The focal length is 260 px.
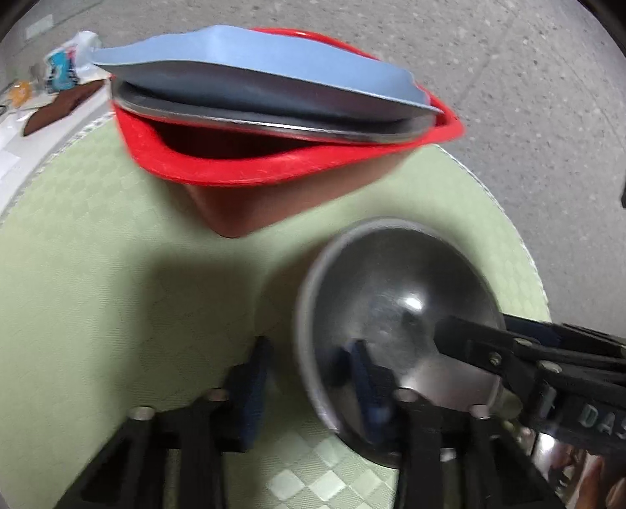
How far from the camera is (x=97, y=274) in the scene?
11.9cm

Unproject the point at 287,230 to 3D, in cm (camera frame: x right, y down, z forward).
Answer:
(-1.6, -1.4, 16.2)

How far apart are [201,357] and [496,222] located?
0.289 meters

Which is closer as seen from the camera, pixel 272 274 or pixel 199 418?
pixel 199 418

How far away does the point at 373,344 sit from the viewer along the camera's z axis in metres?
0.136

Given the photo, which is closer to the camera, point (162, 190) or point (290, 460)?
point (290, 460)

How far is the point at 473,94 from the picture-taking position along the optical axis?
29.8 centimetres

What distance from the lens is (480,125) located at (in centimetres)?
33.6

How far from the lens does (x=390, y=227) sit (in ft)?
0.427

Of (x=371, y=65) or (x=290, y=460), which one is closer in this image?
(x=290, y=460)

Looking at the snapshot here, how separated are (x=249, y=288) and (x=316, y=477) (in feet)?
0.364

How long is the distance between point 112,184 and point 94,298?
0.086 m

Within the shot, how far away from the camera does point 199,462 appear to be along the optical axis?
4.5 cm

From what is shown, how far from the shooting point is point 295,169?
0.295ft

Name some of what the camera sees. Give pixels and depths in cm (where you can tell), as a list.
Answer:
- red tub (266,166): 8.7 cm
- steel bowl (396,305): 14.6 cm
- gray speckled floor (476,48)
- round green mat (98,280): 11.8 cm

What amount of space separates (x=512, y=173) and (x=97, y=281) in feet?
1.929

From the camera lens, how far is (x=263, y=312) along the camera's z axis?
137mm

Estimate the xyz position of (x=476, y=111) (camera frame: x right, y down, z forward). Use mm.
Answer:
(258, -234, 319)
